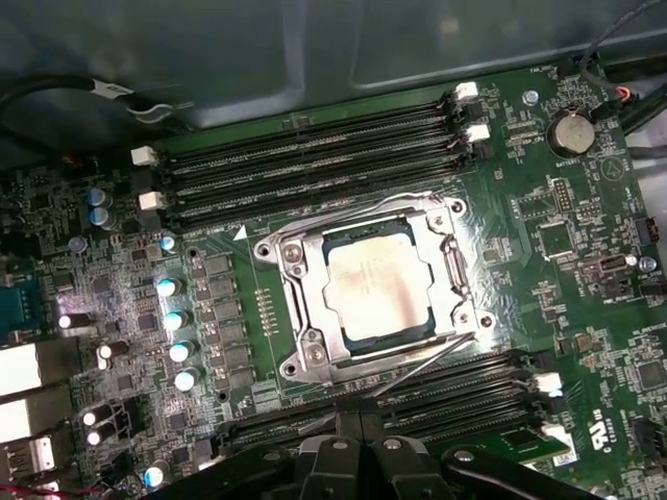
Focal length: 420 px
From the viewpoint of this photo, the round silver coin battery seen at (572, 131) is 7.9 inches away.
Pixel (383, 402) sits 7.3 inches from the camera.
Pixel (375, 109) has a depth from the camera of 7.9 inches.
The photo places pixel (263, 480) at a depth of 3.9 inches.
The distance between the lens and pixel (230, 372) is 7.0 inches.
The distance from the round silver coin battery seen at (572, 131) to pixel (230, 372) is 7.8 inches.
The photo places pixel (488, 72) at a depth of 8.1 inches.
